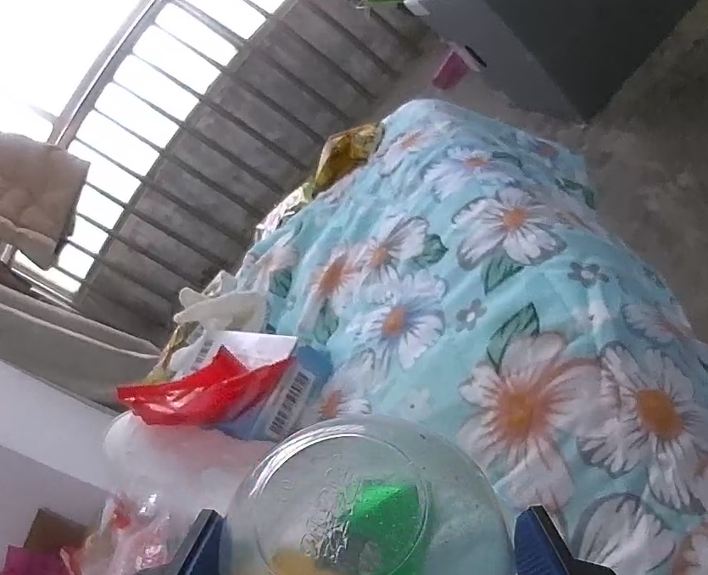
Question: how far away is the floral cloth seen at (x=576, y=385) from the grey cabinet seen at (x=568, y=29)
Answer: 102.8 centimetres.

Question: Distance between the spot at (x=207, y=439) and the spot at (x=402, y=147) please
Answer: 26.2 centimetres.

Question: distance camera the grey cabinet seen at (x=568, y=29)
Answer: 93.3 centimetres.

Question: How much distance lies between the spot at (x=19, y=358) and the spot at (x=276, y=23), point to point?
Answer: 164.5 centimetres.

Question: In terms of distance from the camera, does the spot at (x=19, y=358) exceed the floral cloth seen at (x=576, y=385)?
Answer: Yep.

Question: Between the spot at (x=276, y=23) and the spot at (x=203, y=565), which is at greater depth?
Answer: The spot at (x=276, y=23).

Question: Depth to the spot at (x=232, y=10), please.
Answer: 197.5 centimetres.

